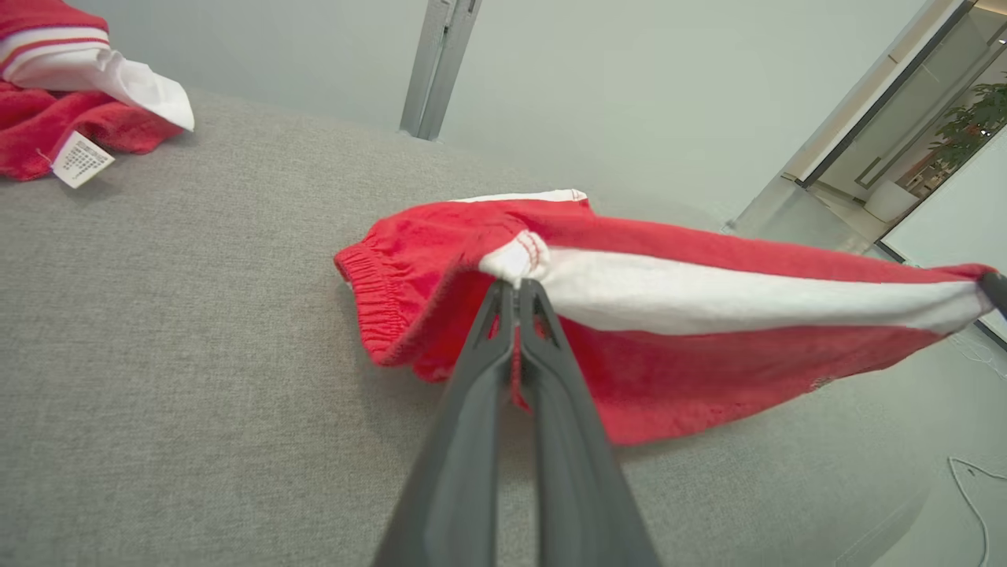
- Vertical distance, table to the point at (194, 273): 0 millimeters
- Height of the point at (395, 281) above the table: 41 millimeters
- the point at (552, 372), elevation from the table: 140 millimeters
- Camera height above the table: 195 millimeters
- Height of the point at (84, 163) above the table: 16 millimeters
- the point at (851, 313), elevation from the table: 145 millimeters
